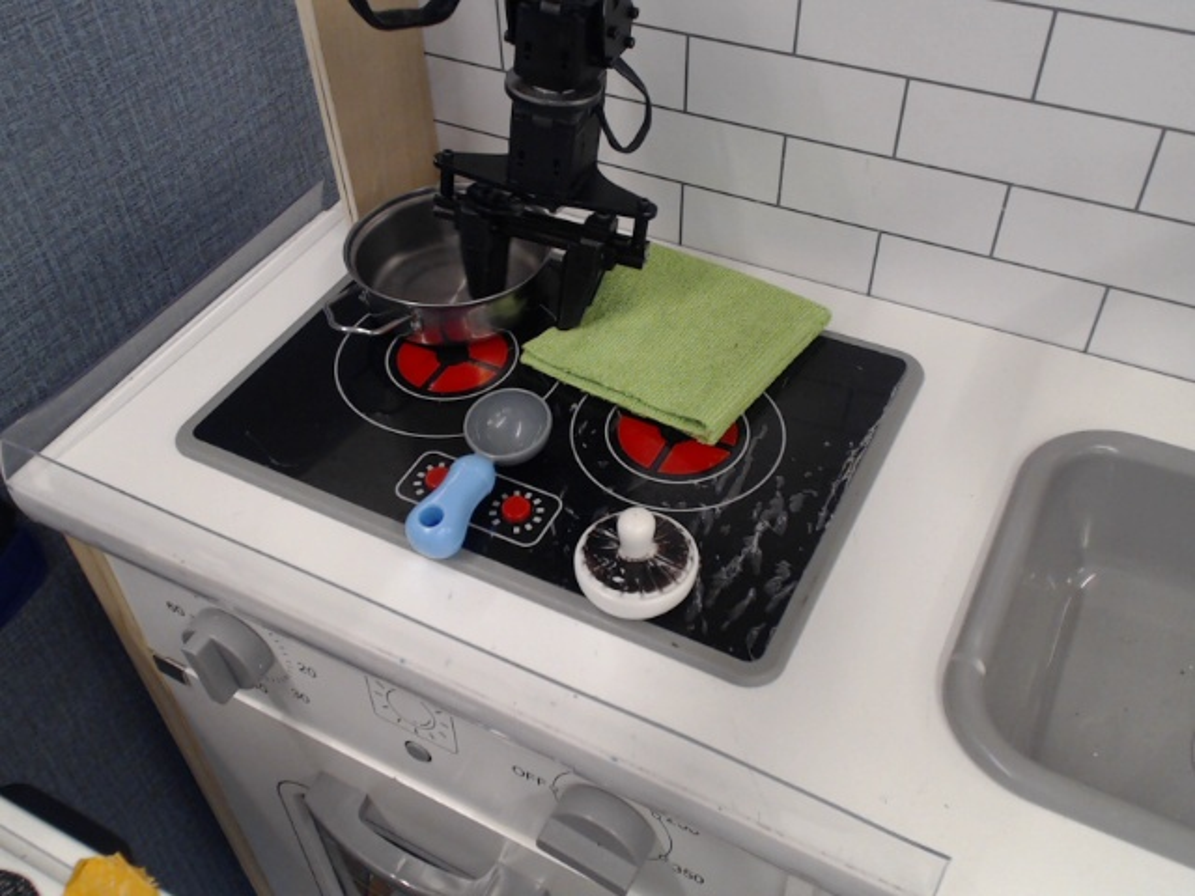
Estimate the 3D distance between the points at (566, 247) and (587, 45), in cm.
9.1
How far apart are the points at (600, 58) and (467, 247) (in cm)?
10.6
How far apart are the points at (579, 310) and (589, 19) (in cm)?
12.8
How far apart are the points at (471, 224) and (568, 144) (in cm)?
6.2
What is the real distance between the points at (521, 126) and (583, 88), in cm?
3.0
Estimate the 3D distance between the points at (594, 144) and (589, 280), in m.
0.062
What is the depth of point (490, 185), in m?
0.513
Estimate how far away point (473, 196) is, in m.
0.509
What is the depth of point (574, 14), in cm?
43.9
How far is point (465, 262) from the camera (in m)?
0.520
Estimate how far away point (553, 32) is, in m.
0.447
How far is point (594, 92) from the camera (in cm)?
46.7
